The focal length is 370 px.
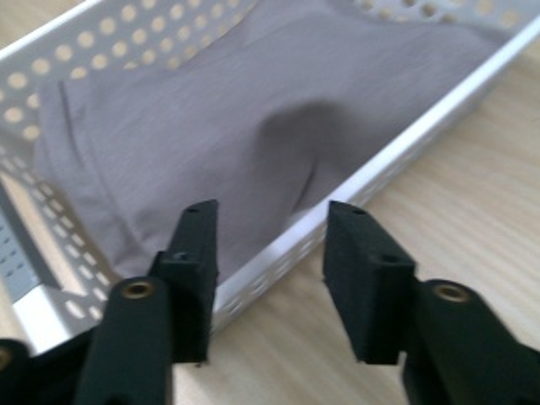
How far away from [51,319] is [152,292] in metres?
0.049

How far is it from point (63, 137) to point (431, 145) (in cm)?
20.6

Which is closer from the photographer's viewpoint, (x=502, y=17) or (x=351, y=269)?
(x=351, y=269)

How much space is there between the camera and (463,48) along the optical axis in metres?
0.203

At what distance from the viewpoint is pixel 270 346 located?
0.178 meters

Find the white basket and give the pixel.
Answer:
[419,140]

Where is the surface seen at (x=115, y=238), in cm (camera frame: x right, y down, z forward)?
(-7.5, 1.8, 17.2)

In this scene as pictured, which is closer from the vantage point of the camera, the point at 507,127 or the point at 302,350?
the point at 302,350

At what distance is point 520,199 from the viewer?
0.205m

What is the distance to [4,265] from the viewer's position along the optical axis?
0.124 m

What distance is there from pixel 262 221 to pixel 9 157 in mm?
138

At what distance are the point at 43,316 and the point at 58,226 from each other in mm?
98

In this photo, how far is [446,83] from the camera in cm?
19.5

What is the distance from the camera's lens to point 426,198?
0.682 feet

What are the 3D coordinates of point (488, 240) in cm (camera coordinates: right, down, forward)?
(11.0, 1.9, 19.6)

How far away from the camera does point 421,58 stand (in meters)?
0.201

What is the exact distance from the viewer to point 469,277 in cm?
18.8
